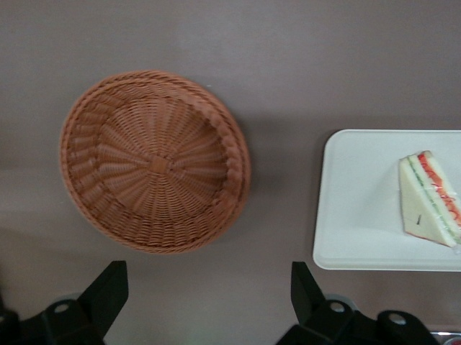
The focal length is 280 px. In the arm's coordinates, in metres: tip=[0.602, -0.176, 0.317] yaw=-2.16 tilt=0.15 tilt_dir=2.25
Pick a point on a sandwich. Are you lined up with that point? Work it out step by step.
Sandwich: at (430, 198)
Spot straight below the gripper: (231, 155)
Error right in the picture ≈ 0.305 m
Error up in the picture ≈ -0.063 m
Picture right, in the arm's axes = (cos(yaw), sin(yaw)) = (cos(-2.16), sin(-2.16)) = (-0.556, -0.831)
Picture up, in the arm's axes = (-sin(yaw), cos(yaw)) = (0.831, -0.556)
Move = error right × picture right + error up × picture up = 0.305 × (-0.556, -0.831) + (-0.063) × (0.831, -0.556) = (-0.222, -0.218) m
Goal = tip + move = (0.602, -0.176) + (-0.222, -0.218) = (0.380, -0.394) m
Length of the move = √((-0.222)² + (-0.218)²) = 0.311 m
Lined up (within 0.02 m)? 0.311 ≥ 0.02, so no
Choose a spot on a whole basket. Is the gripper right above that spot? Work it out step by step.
Whole basket: at (155, 161)
Spot straight below the gripper: (231, 155)
Error right in the picture ≈ -0.127 m
Error up in the picture ≈ -0.017 m
Picture right, in the arm's axes = (cos(yaw), sin(yaw)) = (cos(-2.16), sin(-2.16)) = (-0.556, -0.831)
Picture up, in the arm's axes = (-sin(yaw), cos(yaw)) = (0.831, -0.556)
Move = error right × picture right + error up × picture up = -0.127 × (-0.556, -0.831) + (-0.017) × (0.831, -0.556) = (0.056, 0.115) m
Goal = tip + move = (0.602, -0.176) + (0.056, 0.115) = (0.658, -0.061) m
Length of the move = √(0.056² + 0.115²) = 0.128 m
Lined up (within 0.02 m)? 0.128 ≥ 0.02, so no
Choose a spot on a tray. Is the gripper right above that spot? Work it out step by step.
Tray: at (345, 216)
Spot straight below the gripper: (231, 155)
Error right in the picture ≈ 0.200 m
Error up in the picture ≈ -0.120 m
Picture right, in the arm's axes = (cos(yaw), sin(yaw)) = (cos(-2.16), sin(-2.16)) = (-0.556, -0.831)
Picture up, in the arm's axes = (-sin(yaw), cos(yaw)) = (0.831, -0.556)
Move = error right × picture right + error up × picture up = 0.200 × (-0.556, -0.831) + (-0.120) × (0.831, -0.556) = (-0.211, -0.099) m
Goal = tip + move = (0.602, -0.176) + (-0.211, -0.099) = (0.391, -0.275) m
Length of the move = √((-0.211)² + (-0.099)²) = 0.233 m
Lined up (within 0.02 m)? 0.233 ≥ 0.02, so no
